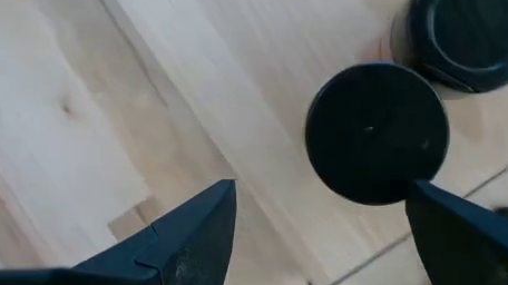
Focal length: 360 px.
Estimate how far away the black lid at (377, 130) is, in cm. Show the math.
Physical size ≈ 4.3 cm
Edges: (317, 174), (433, 91)
Size in pixels = √((433 - 317)² + (174 - 91)²) = 143 px
Depth = focal length · physical size / size in pixels = 360 · 4.3 / 143 = 10.8 cm
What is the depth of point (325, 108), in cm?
11.0
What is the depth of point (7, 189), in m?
0.272
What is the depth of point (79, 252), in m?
0.272
